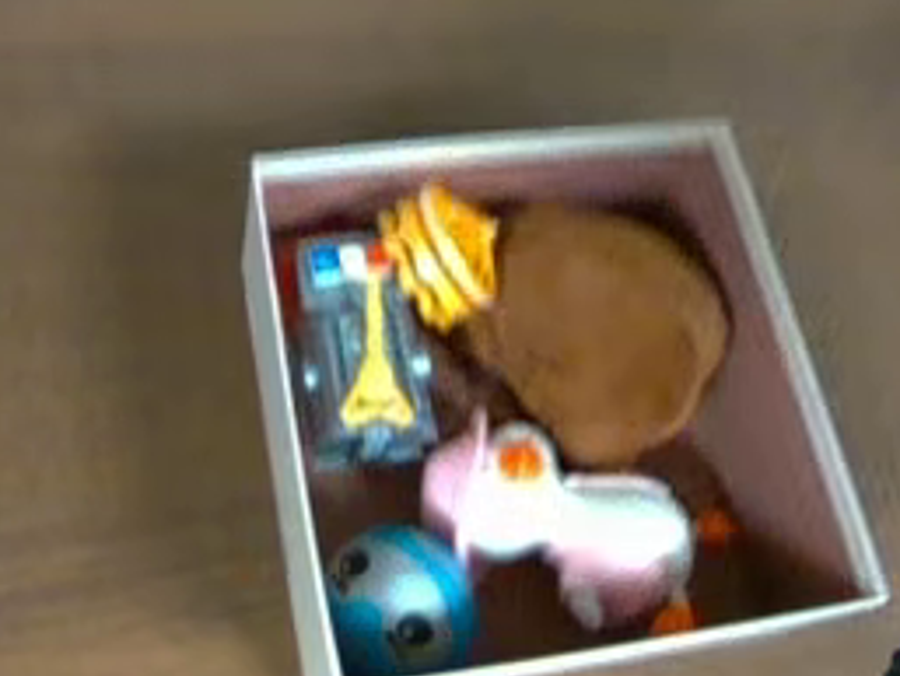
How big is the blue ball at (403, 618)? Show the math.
Physical span: about 5.2 cm
Opposite edges: (387, 526), (414, 674)
Span in the image = sqrt((414 - 387)^2 + (674 - 526)^2) = 150 px
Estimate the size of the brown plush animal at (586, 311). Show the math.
Physical span: about 10.3 cm
Opposite edges: (504, 223), (688, 420)
Span in the image = sqrt((688 - 504)^2 + (420 - 223)^2) = 270 px
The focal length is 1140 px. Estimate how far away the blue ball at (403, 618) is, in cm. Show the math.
Distance = focal length * physical span / span in the image = 1140 * 5.2 / 150 = 39.5 cm
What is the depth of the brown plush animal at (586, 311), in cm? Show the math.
Distance = focal length * physical span / span in the image = 1140 * 10.3 / 270 = 43.5 cm
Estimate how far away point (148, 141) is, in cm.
52.0
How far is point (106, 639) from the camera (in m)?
0.431
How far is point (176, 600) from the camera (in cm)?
44.0
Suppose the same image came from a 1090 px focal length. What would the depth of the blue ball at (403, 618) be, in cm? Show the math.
Distance = focal length * physical span / span in the image = 1090 * 5.2 / 150 = 37.8 cm
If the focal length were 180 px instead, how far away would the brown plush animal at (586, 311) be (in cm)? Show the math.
Distance = focal length * physical span / span in the image = 180 * 10.3 / 270 = 6.9 cm
